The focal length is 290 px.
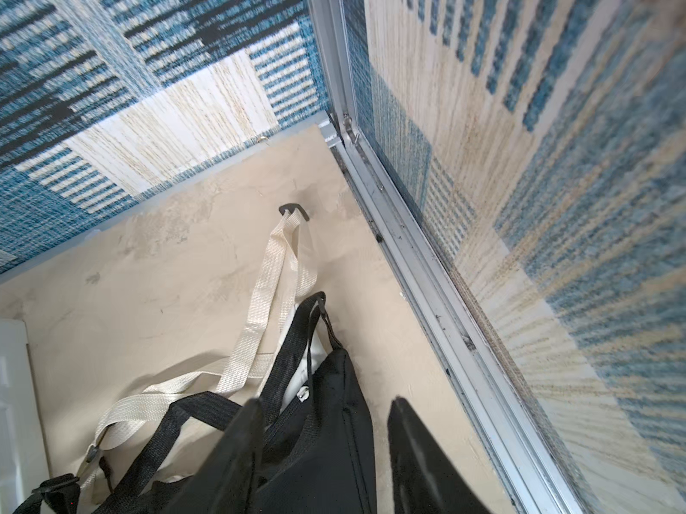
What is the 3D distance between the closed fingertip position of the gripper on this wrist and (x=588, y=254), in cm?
14.6

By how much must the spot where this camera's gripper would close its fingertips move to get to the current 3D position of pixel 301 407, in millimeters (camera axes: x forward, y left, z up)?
(153, 31, -71)

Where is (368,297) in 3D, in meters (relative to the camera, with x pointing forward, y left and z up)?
(0.320, -0.027, -0.041)

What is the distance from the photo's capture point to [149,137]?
1.252ft

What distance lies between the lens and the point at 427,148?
0.27 meters

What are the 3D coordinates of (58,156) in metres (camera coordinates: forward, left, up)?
(0.353, 0.370, 0.123)

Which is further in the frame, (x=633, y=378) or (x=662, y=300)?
(x=633, y=378)

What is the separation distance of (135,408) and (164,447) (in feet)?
0.16

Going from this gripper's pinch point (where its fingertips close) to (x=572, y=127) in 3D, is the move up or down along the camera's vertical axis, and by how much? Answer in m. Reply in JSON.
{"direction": "up", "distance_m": 0.101}

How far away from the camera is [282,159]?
1.337ft

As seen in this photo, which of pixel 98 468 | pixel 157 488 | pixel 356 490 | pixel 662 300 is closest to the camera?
pixel 662 300

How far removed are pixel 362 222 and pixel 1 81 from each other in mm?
406

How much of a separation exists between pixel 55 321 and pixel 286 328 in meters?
0.34

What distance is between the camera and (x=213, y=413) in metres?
0.28

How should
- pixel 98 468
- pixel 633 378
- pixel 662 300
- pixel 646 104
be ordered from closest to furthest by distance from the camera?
pixel 646 104, pixel 662 300, pixel 633 378, pixel 98 468

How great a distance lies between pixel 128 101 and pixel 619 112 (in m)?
0.45

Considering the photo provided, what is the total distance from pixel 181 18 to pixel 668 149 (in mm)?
399

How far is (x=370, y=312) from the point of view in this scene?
12.33 inches

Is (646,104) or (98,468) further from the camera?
(98,468)

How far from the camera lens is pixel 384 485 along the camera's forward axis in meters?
0.26

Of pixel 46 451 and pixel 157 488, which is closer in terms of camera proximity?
pixel 157 488

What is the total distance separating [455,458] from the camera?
259mm

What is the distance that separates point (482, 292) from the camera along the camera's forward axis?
290mm

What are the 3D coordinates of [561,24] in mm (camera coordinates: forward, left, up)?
(114, -83, 83)

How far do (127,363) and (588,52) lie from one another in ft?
1.50

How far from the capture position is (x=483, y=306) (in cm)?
30.1

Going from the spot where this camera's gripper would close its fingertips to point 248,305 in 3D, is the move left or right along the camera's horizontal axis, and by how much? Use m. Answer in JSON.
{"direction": "left", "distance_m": 0.108}
